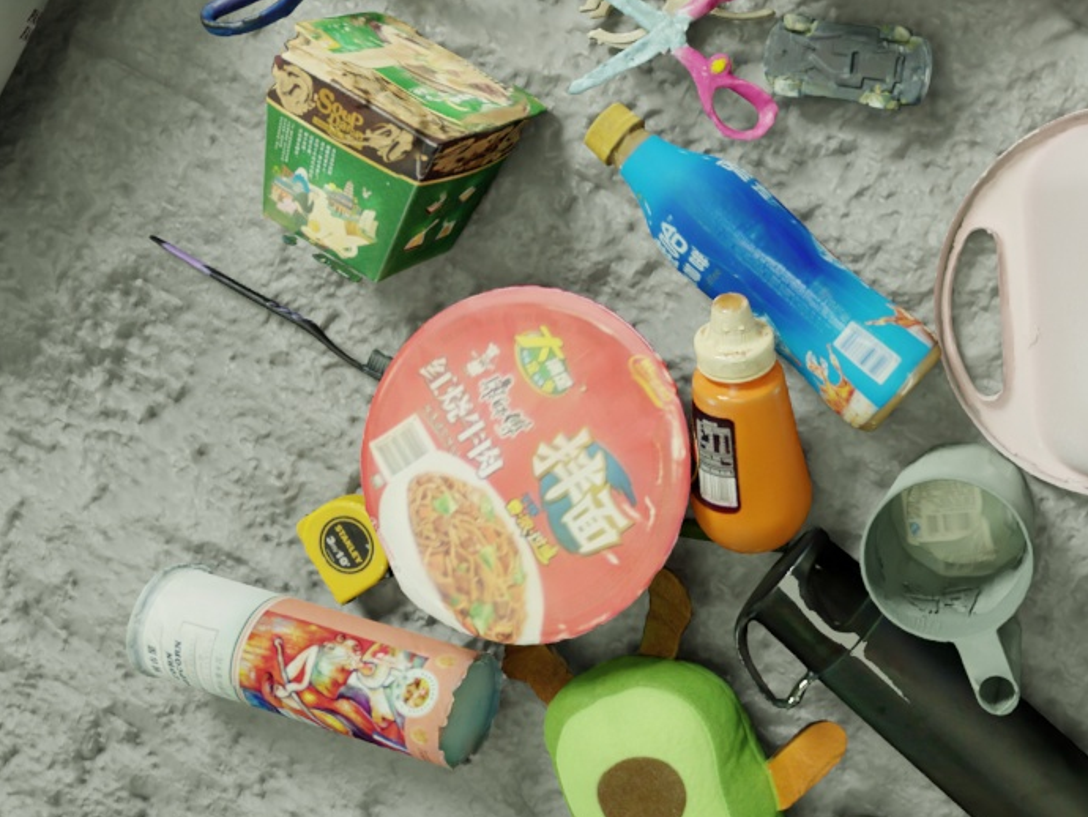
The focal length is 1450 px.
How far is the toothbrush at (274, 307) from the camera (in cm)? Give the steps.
Opposite edges: (149, 238), (389, 363)
True size across the view ≈ 16.1 cm
Apparent size = √((389 - 149)² + (363 - 238)²) = 271 px
Depth = focal length × true size / apparent size = 1450 × 16.1 / 271 = 86.1 cm
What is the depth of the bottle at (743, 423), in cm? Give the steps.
Opposite edges: (740, 294), (746, 554)
True size across the view ≈ 13.6 cm
Apparent size = √((746 - 740)² + (554 - 294)²) = 260 px
Depth = focal length × true size / apparent size = 1450 × 13.6 / 260 = 75.8 cm
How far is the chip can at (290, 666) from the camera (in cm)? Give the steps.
Opposite edges: (133, 609), (495, 716)
True size across the view ≈ 22.3 cm
Apparent size = √((495 - 133)² + (716 - 609)²) = 377 px
Depth = focal length × true size / apparent size = 1450 × 22.3 / 377 = 85.8 cm
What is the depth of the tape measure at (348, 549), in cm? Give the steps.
Opposite edges: (323, 504), (372, 587)
True size across the view ≈ 5.8 cm
Apparent size = √((372 - 323)² + (587 - 504)²) = 96 px
Depth = focal length × true size / apparent size = 1450 × 5.8 / 96 = 87.6 cm
